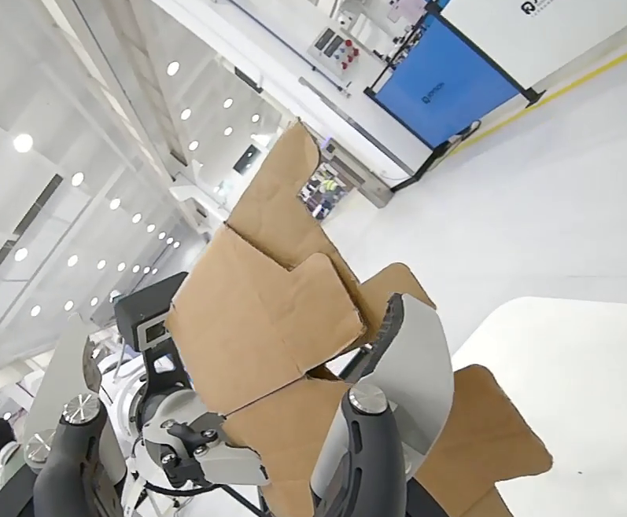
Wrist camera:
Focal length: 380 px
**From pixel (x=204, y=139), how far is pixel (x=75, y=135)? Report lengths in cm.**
201.5 centimeters

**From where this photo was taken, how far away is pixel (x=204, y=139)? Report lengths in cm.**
599.5 centimeters

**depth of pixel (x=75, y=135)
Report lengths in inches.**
172.9 inches

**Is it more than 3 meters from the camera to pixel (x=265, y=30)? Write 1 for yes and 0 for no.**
1

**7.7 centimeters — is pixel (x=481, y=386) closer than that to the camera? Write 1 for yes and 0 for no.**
0

